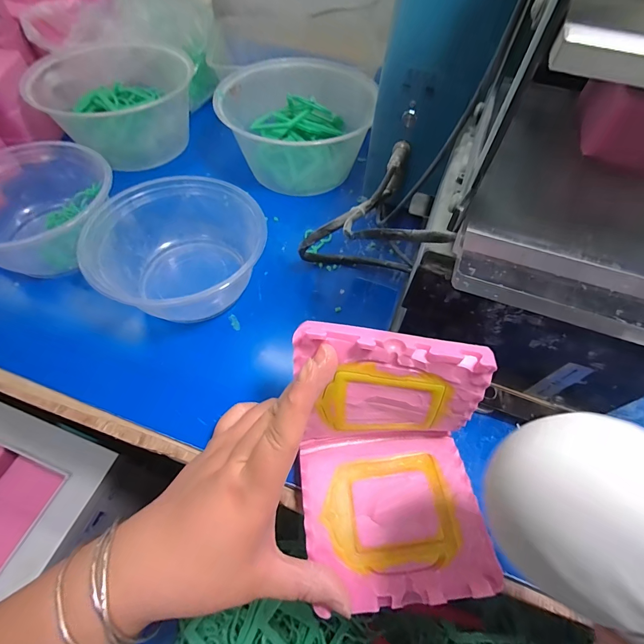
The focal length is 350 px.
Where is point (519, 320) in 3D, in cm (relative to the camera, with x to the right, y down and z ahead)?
(10.7, -0.1, 18.8)

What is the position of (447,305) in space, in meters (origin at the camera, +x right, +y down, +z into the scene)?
(0.072, -0.010, 0.200)

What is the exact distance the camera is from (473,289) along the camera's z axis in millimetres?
133

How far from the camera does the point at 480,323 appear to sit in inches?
7.94

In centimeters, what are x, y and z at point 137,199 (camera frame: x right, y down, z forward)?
(-15.5, -10.3, 29.4)

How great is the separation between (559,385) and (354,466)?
0.143 metres

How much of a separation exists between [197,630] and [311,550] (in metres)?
0.178

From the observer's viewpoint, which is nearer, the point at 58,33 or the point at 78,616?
the point at 78,616

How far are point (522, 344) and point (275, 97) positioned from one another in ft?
1.258

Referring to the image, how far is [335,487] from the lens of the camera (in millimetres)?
216

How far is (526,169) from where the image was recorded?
166 mm

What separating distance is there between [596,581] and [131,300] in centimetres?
27.3

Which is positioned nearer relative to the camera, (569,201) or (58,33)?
(569,201)

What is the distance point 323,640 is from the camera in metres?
0.282

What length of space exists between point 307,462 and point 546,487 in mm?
148

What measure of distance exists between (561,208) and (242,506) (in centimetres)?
20.3

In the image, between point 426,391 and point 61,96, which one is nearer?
point 426,391

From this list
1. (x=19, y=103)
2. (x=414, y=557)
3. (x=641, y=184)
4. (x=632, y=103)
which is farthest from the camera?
(x=19, y=103)

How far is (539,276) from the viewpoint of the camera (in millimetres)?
129

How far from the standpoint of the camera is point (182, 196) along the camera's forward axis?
1.014 ft

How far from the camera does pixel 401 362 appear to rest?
18.0cm

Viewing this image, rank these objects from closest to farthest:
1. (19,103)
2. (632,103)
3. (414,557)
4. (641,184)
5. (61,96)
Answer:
(632,103)
(641,184)
(414,557)
(19,103)
(61,96)

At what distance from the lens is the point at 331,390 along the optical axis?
0.198 m
